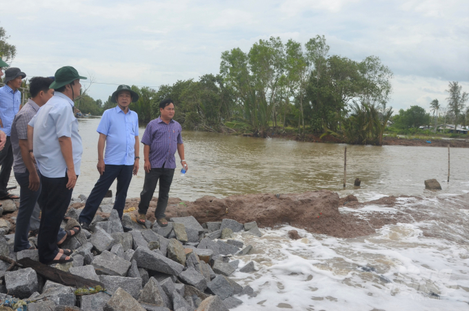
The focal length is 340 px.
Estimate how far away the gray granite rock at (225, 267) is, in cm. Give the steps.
Edge pixels: (212, 265), (234, 271)
Physical size ≈ 27.0 cm
Size in the image = √((234 - 212)² + (271 - 265)²) = 23 px
Distance from the camera = focal length × physical size / size in the image = 340 × 27.0 / 23 = 399.1 cm
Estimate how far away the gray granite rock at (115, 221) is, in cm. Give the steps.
Edge pixels: (112, 208), (116, 232)
Physical size ≈ 29.5 cm
Size in the image = √((116 - 112)² + (232 - 208)²) = 24 px
Distance from the camera = focal length × physical size / size in the image = 340 × 29.5 / 24 = 417.9 cm
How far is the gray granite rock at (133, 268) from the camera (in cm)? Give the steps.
Edge pixels: (133, 259), (133, 277)
Physical size ≈ 17.5 cm
Size in the image = 277 - 259 = 18 px
Distance from the camera = focal length × physical size / size in the image = 340 × 17.5 / 18 = 330.6 cm
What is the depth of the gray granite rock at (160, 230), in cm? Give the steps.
Edge pixels: (151, 229), (172, 229)
Physical size ≈ 28.8 cm
Size in the image = 172 - 151 = 21 px
Distance from the camera = focal length × physical size / size in the image = 340 × 28.8 / 21 = 466.3 cm
